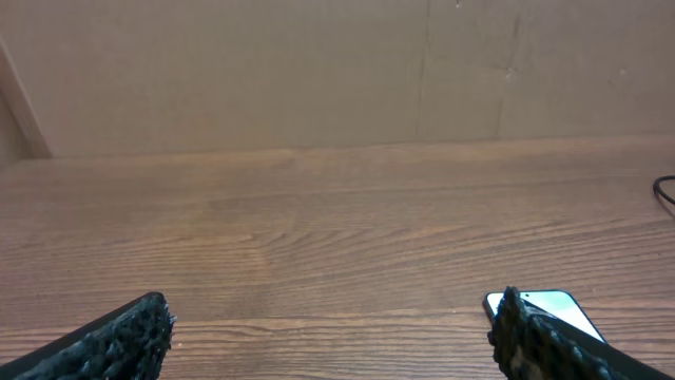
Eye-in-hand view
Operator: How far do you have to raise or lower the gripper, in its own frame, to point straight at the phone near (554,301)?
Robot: 14.1 centimetres down
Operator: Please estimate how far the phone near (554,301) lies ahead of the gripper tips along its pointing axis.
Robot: 15.0 centimetres
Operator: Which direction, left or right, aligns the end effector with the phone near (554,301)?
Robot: right
